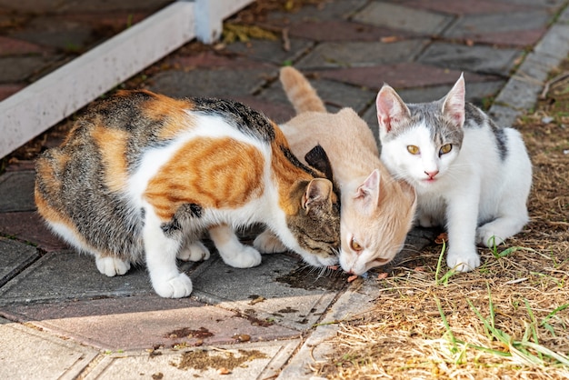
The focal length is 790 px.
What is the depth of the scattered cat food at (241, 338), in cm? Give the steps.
Edges: (231, 337), (251, 337)
Actual size ≈ 7.8 cm
Size in pixels = 251 − 231 = 20 px
Depth = focal length × actual size / size in pixels = 790 × 7.8 / 20 = 308.1 cm
